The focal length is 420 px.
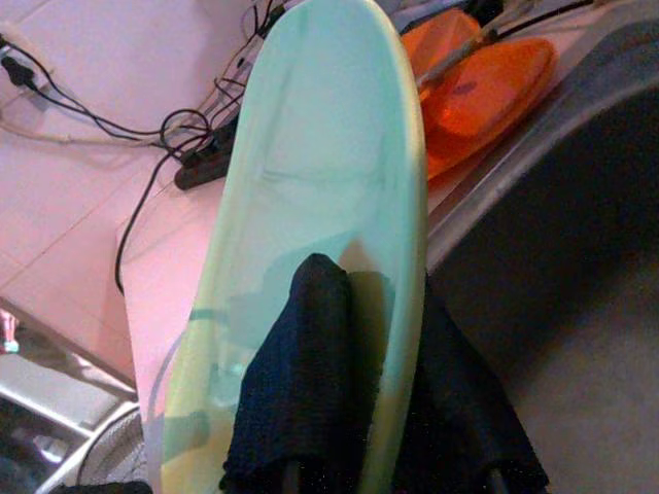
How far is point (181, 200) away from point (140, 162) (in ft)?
0.474

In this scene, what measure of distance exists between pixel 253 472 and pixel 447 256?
24.0 centimetres

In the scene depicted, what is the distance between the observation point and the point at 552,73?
0.328 meters

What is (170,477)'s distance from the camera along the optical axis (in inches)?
6.89

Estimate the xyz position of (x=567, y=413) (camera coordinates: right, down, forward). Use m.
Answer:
(0.194, 0.144, 0.333)

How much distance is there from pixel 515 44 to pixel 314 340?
390 millimetres

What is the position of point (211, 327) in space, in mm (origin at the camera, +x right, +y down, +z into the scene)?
(-61, 46, 209)

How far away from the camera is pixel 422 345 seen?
64 millimetres

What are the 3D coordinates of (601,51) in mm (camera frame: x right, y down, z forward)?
(218, -149, 329)

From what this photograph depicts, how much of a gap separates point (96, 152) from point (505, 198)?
71.1 cm

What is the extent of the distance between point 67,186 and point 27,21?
0.261m

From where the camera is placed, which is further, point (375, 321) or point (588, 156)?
point (588, 156)

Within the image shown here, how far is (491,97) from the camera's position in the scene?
338 mm

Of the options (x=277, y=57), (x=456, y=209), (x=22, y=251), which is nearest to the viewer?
(x=277, y=57)

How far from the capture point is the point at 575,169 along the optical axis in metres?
0.298

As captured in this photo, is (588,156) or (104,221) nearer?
(588,156)

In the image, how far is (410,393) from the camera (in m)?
0.061

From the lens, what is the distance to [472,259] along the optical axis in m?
0.287

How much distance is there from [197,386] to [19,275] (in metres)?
0.744

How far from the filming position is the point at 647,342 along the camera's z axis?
336 millimetres

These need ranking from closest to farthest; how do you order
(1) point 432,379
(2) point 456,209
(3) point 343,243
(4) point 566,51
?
1. (1) point 432,379
2. (3) point 343,243
3. (2) point 456,209
4. (4) point 566,51

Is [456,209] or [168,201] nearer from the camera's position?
[456,209]

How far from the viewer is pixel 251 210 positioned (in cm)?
21.0
